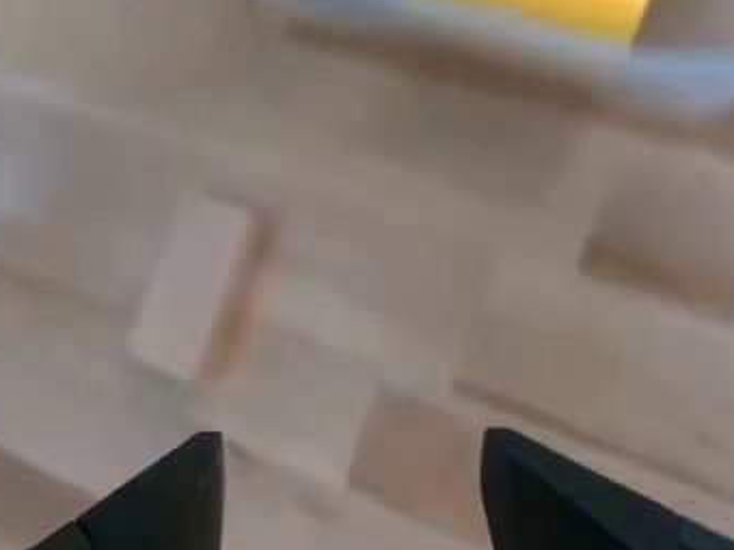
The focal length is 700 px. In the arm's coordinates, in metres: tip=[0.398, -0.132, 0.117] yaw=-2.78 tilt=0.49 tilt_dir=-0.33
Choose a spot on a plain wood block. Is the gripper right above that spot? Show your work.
Plain wood block: pixel (188, 290)
Spot straight below the gripper: (473, 378)
Offset right in the image ~ -0.092 m
Offset up in the image ~ 0.028 m
Image right, in the arm's axes = (cos(yaw), sin(yaw)) = (cos(-2.78), sin(-2.78)) = (-0.935, -0.354)
Image up, in the arm's axes = (-sin(yaw), cos(yaw)) = (0.354, -0.935)
Move = offset right * image right + offset up * image up = -0.092 * (-0.935, -0.354) + 0.028 * (0.354, -0.935) = (0.096, 0.006) m
New position = tip + move = (0.398, -0.132) + (0.096, 0.006) = (0.494, -0.126) m
Length of the move = sqrt(0.096**2 + 0.006**2) = 0.096 m
Lined up (within 0.02 m)? 0.096 >= 0.02, so no
